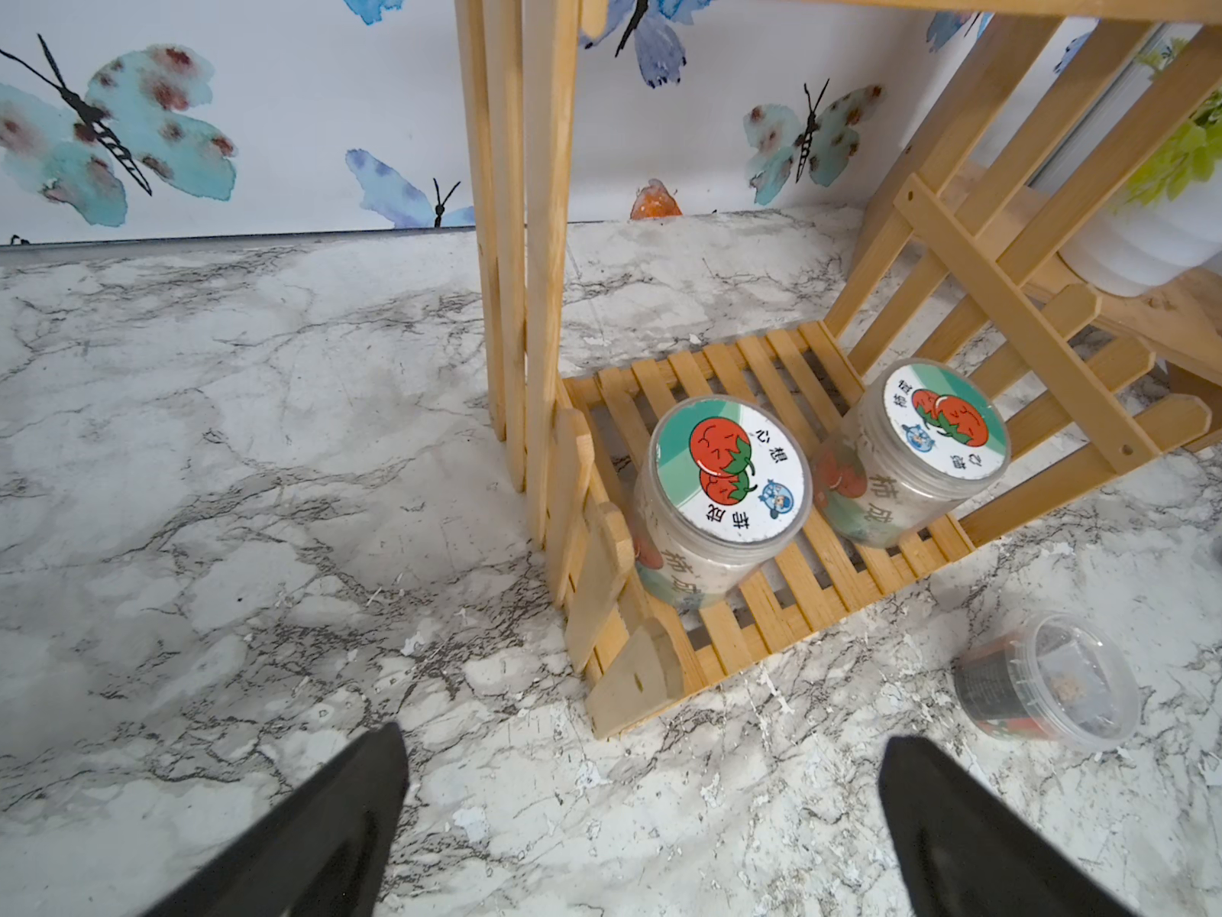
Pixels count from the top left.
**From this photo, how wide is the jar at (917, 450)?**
Approximately 76 millimeters.

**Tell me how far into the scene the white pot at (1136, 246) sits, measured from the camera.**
The depth is 408 millimeters.

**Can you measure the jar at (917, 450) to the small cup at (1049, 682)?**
146 millimeters

